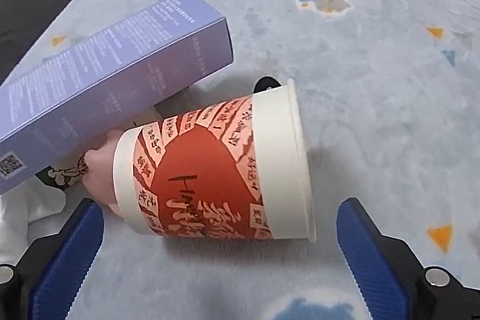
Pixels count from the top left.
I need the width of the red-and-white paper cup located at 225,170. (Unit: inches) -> Around 2.1 in, I'd say.
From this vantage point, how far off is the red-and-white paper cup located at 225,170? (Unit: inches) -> It's 5.0 in away.
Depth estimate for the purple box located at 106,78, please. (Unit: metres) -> It's roughly 0.154 m from the lens.
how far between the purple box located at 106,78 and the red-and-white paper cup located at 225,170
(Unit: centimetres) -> ~7.2 cm
